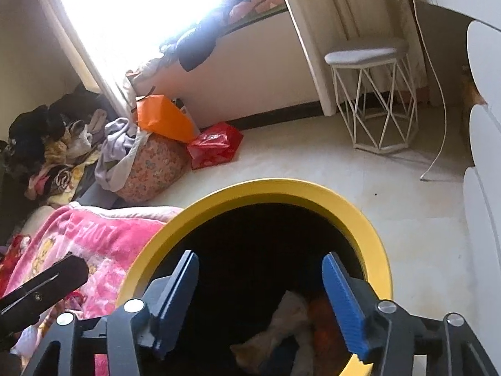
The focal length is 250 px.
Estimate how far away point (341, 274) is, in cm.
9.6
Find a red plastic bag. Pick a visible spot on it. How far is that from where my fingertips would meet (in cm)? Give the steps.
Where the fingertips would meet: at (262, 263), depth ≈ 12.9 cm
Red plastic bag: at (216, 146), depth ≈ 148.0 cm
Forward = object depth - fingertip depth = 148.0 - 12.9 = 135.1 cm
Right of the fingertips ≈ -27.1 cm
Down from the fingertips ≈ -32.4 cm
Distance = sqrt(forward^2 + right^2 + down^2) = sqrt(135.1^2 + (-27.1)^2 + (-32.4)^2) = 141.5 cm
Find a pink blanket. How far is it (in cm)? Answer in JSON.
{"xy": [109, 244], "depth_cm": 38.8}
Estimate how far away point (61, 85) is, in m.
1.80
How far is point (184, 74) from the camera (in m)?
1.47
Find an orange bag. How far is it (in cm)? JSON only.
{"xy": [159, 115], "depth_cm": 142.0}
